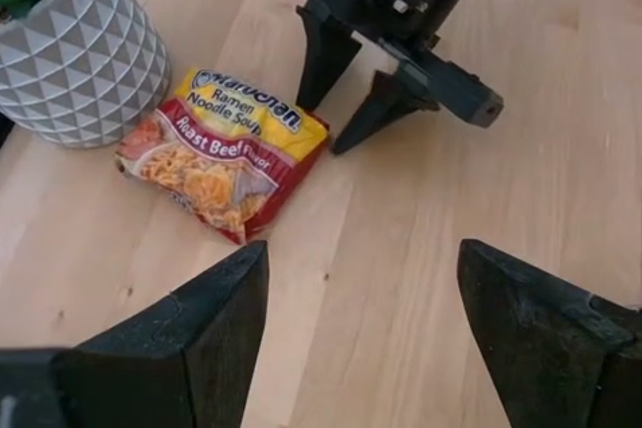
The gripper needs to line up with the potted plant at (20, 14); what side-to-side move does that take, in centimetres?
Left: 18cm.
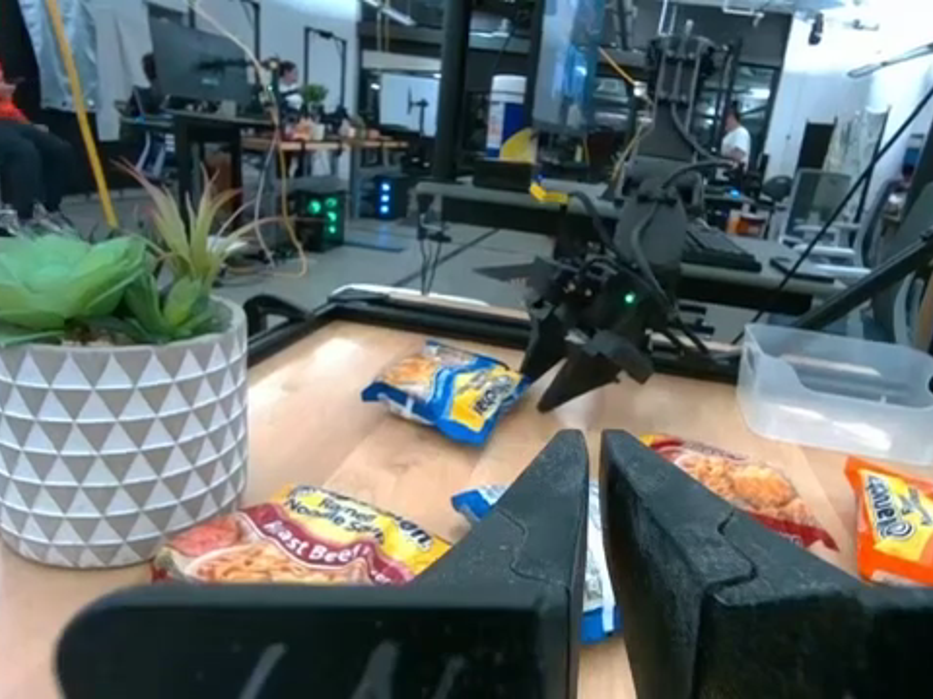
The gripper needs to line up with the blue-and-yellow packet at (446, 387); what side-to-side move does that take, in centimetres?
Left: 9cm.
